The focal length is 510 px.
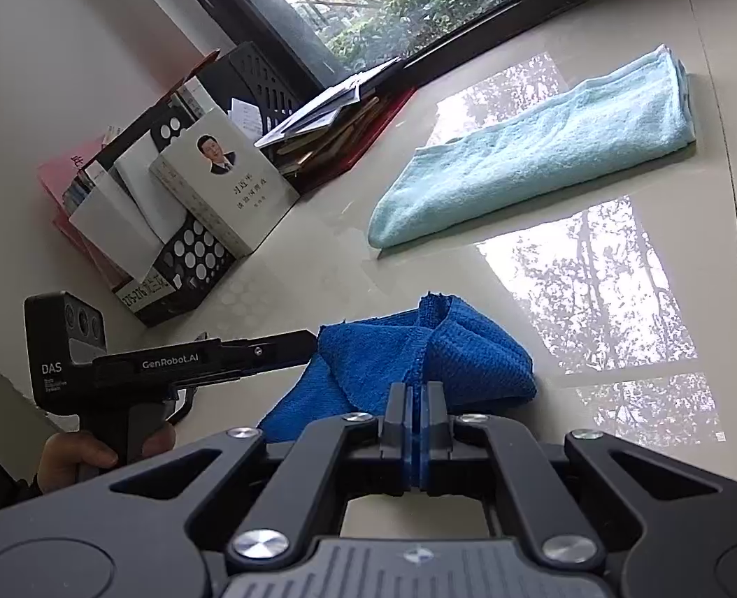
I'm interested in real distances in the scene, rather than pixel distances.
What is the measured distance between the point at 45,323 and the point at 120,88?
99.6 cm

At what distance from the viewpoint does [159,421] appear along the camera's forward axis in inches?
13.34

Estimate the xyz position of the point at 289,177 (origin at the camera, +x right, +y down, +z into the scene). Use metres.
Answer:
(-0.152, -0.229, 0.975)

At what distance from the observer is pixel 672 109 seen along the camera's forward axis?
0.991 feet

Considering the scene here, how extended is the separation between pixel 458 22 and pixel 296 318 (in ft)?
2.54

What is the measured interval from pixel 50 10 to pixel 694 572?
1394 mm

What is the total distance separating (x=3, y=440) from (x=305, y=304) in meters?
0.79

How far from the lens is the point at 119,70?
3.528 ft

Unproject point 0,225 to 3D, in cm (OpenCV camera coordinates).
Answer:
(-76.2, -13.7, 87.6)

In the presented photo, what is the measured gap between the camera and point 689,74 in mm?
363

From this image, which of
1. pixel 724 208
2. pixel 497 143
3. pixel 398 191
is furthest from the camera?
pixel 398 191

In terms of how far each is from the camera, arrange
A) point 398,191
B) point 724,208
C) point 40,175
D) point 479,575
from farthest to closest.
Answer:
point 40,175 > point 398,191 > point 724,208 > point 479,575

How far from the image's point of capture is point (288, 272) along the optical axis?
0.68 meters

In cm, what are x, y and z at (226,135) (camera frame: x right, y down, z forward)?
(-26.3, -29.5, 90.0)

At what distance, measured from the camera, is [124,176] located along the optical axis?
82.3 centimetres

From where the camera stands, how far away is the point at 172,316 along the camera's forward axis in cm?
97.6

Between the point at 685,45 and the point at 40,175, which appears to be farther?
the point at 40,175

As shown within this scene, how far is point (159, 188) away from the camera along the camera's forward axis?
0.87 meters

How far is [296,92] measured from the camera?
3.756 ft

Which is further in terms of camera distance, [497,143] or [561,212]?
[497,143]

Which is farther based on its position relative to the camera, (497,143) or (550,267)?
(497,143)

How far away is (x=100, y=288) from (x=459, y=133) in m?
0.81

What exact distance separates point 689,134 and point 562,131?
4.78 inches
